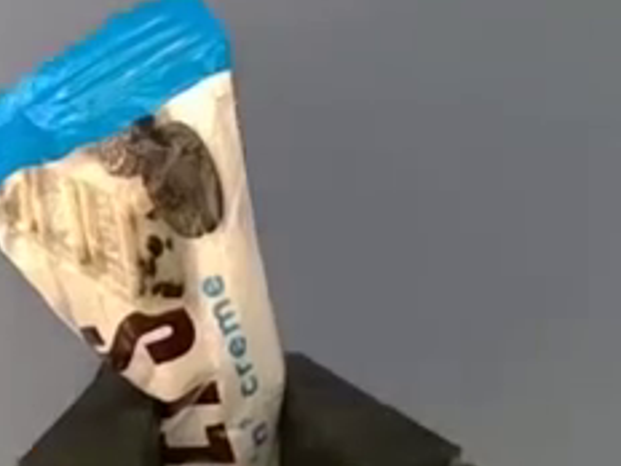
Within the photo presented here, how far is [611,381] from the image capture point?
0.456ft

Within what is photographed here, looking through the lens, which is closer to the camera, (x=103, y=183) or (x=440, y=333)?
(x=103, y=183)

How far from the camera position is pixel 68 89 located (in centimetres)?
8.0

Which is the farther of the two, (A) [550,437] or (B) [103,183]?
(A) [550,437]

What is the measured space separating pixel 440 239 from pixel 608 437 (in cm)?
3.9

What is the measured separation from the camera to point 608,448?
14.1 centimetres

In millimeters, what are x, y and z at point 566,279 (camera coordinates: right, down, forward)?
(36, 7, 136)

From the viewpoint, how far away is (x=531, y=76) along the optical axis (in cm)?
13.1

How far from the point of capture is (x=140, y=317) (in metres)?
0.083

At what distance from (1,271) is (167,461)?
6.3cm

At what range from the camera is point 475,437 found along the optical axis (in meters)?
0.141

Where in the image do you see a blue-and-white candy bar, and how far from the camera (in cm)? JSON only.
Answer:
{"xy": [119, 220], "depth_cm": 8.0}

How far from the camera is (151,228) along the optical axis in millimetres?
81

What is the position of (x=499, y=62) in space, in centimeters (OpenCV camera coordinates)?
(2.5, -2.4, 13.1)

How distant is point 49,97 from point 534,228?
0.080 meters

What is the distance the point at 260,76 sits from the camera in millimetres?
130

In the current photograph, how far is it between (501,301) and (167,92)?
74 mm
